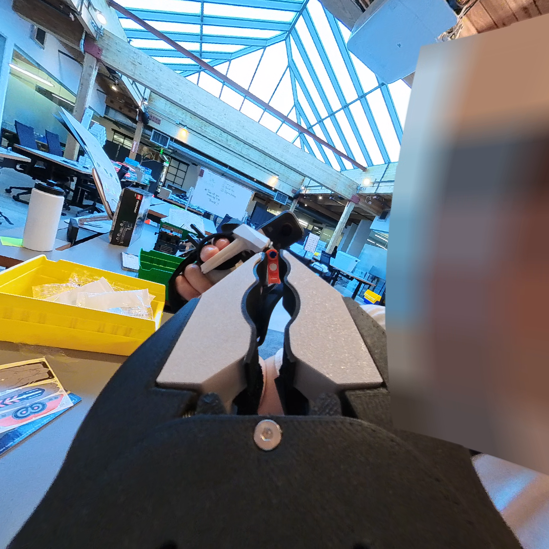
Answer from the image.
How much more distant from the viewpoint is the point at (7, 195) than the point at (539, 4)? Answer: 1.62m
Has the point at (34, 146) got more than 8m of space between it and the camera? Answer: Nope
Is it more than 2.2m from the camera to the point at (6, 73)? Answer: Yep
How long would a straight line from the point at (38, 42) to the point at (345, 32) be? Answer: 6.36m
distance the point at (6, 73) and the point at (34, 146) Answer: 2.83m
Quick one: depth of the point at (38, 42)? Answer: 4.83m
